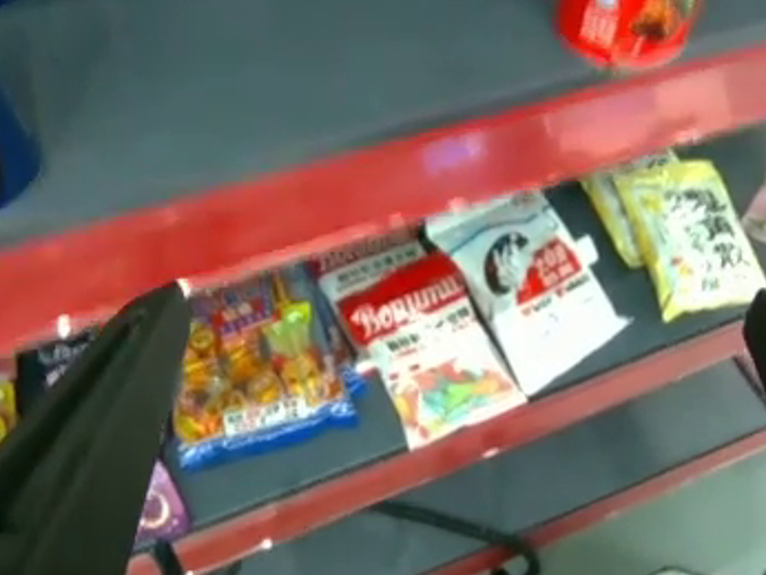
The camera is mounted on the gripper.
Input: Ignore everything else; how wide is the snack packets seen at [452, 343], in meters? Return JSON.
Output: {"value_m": 0.107}
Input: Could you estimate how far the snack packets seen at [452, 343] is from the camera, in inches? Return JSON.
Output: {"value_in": 27.5}
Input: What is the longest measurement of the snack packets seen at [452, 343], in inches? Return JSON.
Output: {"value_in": 6.5}
